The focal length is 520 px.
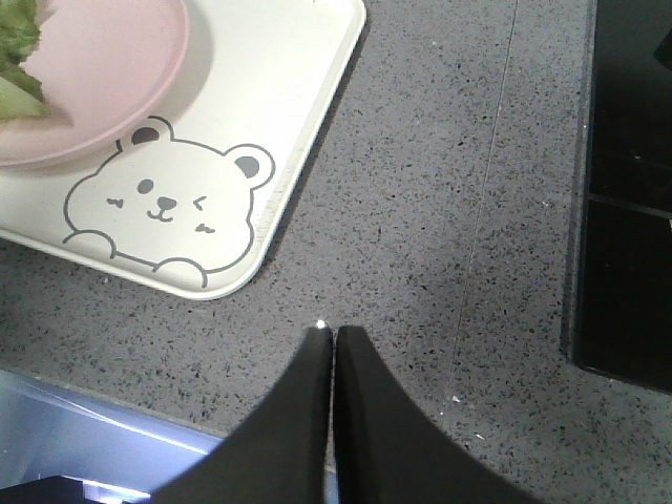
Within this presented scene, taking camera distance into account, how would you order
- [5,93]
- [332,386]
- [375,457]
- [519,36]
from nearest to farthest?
[375,457] → [332,386] → [5,93] → [519,36]

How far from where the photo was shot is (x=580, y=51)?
382 mm

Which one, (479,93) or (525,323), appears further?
(479,93)

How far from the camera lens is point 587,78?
0.365 meters

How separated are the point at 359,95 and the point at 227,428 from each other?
0.744ft

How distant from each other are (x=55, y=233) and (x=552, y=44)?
360 mm

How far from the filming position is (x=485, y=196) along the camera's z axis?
0.315 metres

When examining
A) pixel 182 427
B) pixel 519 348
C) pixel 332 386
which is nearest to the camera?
pixel 332 386

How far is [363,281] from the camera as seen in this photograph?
0.285 m

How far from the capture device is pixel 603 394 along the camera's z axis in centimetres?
25.9

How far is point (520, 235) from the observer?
0.302m

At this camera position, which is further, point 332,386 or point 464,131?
point 464,131

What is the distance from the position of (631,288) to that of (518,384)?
3.30 inches

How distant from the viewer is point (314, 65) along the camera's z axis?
0.365m

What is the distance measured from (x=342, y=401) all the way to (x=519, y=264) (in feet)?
0.737

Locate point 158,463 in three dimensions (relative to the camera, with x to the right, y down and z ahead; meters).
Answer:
(-0.078, 0.101, 0.230)

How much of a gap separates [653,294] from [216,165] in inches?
10.09

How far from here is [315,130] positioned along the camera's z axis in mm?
328

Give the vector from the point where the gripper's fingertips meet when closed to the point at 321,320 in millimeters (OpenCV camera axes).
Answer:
(-7, 15, 152)

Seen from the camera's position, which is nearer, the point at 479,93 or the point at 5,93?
the point at 5,93

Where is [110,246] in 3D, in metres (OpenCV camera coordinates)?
(-0.124, 0.006, 0.288)

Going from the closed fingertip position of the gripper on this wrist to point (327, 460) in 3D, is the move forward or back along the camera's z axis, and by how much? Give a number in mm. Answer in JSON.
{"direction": "back", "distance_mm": 53}

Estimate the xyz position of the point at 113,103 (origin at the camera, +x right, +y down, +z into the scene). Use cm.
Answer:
(-14.2, -8.5, 33.5)

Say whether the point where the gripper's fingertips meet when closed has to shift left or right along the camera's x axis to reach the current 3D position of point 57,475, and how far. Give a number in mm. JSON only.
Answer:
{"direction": "left", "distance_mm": 121}

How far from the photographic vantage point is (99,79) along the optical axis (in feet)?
1.130

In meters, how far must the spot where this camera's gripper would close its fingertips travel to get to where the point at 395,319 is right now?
0.158

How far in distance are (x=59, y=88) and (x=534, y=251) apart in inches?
12.37
